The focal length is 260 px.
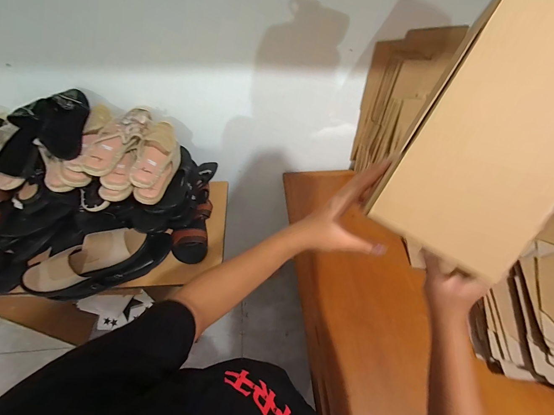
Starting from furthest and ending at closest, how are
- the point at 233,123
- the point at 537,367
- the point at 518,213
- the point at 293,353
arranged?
the point at 293,353, the point at 233,123, the point at 537,367, the point at 518,213

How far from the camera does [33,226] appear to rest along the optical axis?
0.647 metres

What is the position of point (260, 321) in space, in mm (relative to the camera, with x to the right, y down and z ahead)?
(-87, 606, 1370)

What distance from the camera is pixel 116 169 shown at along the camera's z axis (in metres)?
0.631

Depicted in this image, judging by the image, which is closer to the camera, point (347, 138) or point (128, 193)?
point (128, 193)

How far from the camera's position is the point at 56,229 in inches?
27.41

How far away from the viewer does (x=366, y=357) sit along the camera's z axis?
1.954ft

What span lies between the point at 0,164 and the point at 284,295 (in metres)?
1.222

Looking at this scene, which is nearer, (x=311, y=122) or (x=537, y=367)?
(x=537, y=367)

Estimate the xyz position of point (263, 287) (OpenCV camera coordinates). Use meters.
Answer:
(-0.077, 0.447, 1.440)

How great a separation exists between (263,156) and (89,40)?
62.1cm

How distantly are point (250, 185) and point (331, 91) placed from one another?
0.437 meters

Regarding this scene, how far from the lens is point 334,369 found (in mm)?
575

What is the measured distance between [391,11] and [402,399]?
0.863 metres

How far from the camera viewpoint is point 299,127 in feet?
2.899

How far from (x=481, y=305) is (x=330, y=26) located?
0.778 meters

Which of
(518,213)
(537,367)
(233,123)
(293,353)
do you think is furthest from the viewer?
(293,353)

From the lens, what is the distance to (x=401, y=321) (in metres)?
0.620

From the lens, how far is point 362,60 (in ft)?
2.325

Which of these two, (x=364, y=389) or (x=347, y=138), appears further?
(x=347, y=138)

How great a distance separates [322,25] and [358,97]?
0.234m

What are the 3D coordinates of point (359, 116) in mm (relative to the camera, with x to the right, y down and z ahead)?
(270, -299, 847)

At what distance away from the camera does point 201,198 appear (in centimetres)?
84.0
